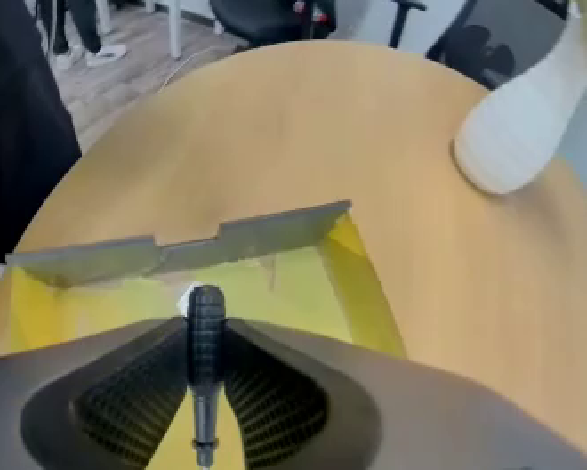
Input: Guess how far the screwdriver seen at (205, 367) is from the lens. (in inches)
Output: 4.1 inches or so.
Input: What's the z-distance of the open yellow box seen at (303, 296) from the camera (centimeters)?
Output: Somewhere near 18.6 centimeters.
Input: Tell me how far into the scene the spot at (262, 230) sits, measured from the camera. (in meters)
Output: Looks like 0.152 meters.
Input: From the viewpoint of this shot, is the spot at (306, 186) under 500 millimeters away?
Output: yes
